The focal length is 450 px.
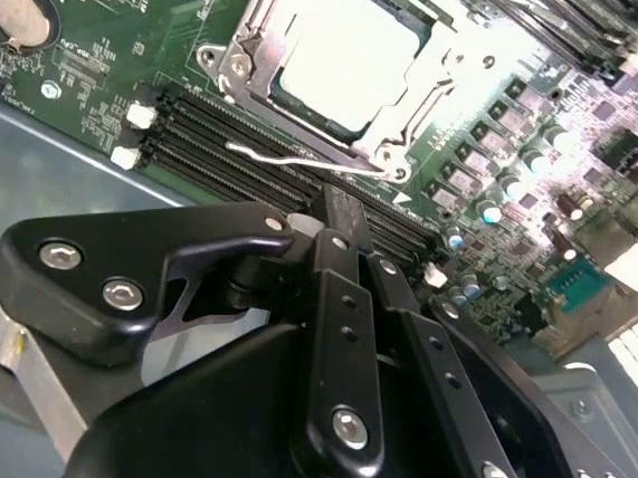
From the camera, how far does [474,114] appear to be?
185 mm

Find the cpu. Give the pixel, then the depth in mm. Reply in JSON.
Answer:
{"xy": [343, 60], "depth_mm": 167}

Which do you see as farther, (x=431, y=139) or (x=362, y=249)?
(x=431, y=139)

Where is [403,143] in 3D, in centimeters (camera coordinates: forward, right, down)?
(18.8, 3.5, -4.0)

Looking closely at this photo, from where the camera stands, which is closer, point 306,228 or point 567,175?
point 306,228

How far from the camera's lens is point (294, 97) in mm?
178

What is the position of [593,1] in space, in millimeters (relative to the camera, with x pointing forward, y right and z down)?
(160, 97, -84)

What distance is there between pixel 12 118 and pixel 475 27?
19.1cm

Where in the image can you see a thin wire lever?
(321, 164)

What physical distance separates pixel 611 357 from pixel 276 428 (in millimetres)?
192

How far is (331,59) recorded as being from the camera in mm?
166

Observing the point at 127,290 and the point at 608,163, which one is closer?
the point at 127,290

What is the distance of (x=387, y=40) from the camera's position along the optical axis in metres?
0.162

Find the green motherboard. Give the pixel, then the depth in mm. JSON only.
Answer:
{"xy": [82, 67], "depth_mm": 176}

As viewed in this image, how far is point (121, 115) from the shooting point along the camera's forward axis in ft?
0.614

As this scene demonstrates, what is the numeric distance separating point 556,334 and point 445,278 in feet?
0.207

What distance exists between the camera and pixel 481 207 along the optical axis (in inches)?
8.05

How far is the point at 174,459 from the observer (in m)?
0.054

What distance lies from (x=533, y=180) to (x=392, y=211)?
6.3 centimetres

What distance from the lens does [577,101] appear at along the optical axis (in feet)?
0.595
